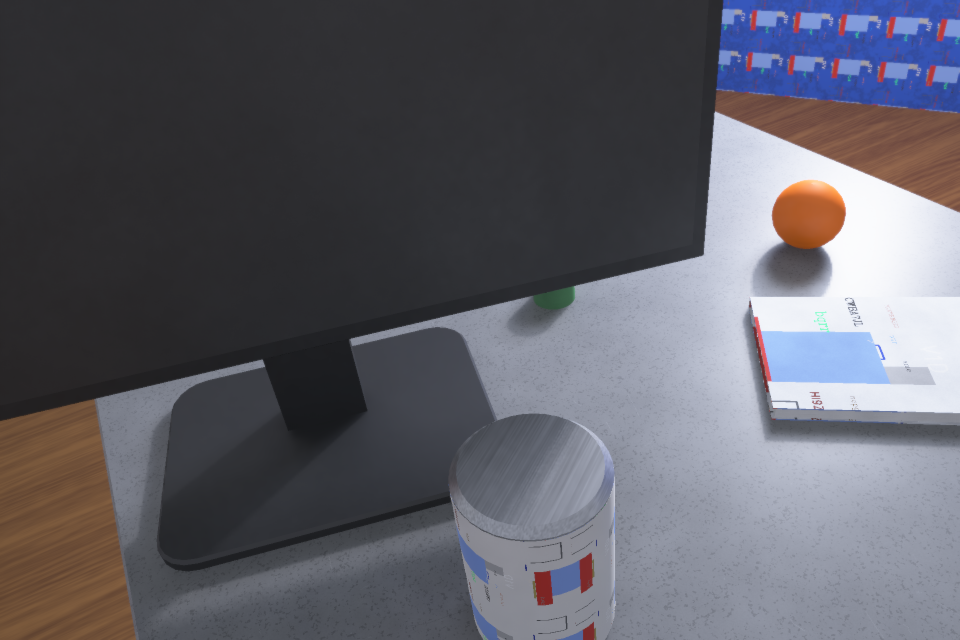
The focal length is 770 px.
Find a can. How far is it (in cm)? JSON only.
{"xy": [536, 528], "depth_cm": 31.4}
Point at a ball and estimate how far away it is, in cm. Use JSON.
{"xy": [808, 214], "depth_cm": 61.2}
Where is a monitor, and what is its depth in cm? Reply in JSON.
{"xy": [325, 223], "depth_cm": 43.2}
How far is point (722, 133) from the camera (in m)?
0.844
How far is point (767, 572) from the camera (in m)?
0.409
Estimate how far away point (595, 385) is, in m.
0.540
